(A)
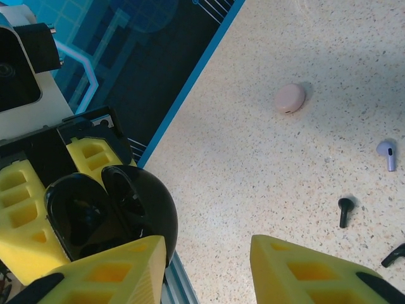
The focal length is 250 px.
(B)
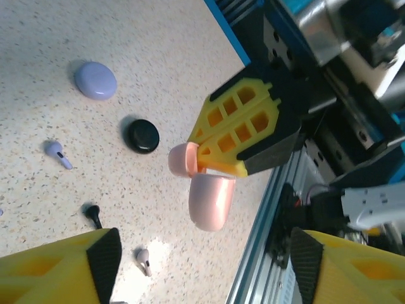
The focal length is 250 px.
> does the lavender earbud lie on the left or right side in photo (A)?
right
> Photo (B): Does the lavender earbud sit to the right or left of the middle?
left
